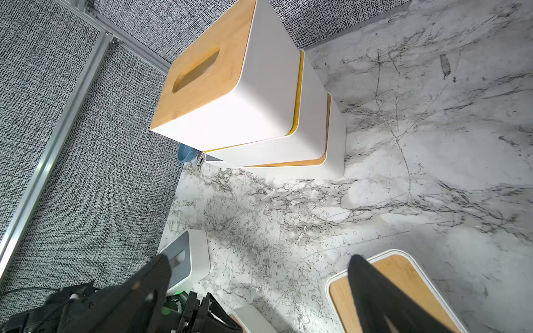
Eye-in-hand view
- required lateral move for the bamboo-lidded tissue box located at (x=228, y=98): left
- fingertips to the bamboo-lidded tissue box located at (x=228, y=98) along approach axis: 11.9 centimeters
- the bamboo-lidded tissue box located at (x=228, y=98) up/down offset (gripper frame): up: 5.9 centimeters
